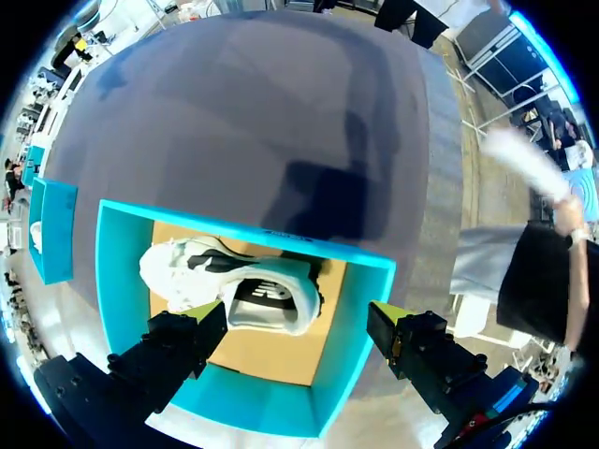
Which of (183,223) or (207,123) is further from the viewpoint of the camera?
(207,123)

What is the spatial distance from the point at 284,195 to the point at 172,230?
20.7 cm

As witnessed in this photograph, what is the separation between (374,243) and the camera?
31.0 centimetres

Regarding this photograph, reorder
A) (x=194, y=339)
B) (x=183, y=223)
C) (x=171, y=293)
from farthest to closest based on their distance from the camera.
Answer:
(x=171, y=293) > (x=183, y=223) > (x=194, y=339)

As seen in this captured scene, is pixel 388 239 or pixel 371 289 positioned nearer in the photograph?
pixel 371 289

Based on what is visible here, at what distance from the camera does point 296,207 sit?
12.12 inches

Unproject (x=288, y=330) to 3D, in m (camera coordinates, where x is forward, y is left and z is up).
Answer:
(0.196, 0.010, -0.111)

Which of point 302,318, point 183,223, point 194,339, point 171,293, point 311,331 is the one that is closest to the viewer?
point 194,339

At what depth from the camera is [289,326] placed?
0.658 feet

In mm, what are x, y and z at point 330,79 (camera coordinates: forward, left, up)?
(309, -65, 300)

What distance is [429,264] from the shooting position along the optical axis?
31.3 centimetres

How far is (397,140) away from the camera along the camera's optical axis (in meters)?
0.311

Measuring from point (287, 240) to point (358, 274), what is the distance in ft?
0.425

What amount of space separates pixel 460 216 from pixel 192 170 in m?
0.537

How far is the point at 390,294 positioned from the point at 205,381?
1.221 feet

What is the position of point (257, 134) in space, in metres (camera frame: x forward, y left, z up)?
(0.307, 0.069, 0.162)

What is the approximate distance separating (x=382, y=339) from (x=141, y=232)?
37.1cm

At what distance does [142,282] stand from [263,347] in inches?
10.11

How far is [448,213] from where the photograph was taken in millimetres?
315

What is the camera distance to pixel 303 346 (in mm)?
304

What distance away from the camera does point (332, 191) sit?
12.15 inches

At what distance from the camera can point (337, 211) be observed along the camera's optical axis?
0.309m

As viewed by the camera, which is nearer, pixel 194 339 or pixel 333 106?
pixel 194 339
